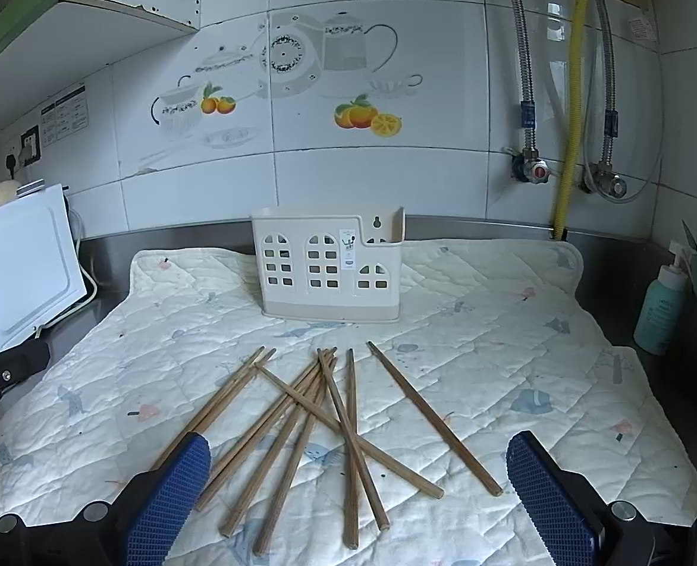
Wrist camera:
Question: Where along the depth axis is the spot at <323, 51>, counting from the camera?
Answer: 47.7 cm.

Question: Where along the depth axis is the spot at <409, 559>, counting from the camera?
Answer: 17.8 cm.

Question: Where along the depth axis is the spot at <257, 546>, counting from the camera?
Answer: 18.6 cm.

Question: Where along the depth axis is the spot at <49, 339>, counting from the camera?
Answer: 49.7 cm.

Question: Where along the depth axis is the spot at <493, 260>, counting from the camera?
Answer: 52.4 cm.

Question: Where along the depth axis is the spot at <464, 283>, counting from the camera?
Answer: 54.0 cm.

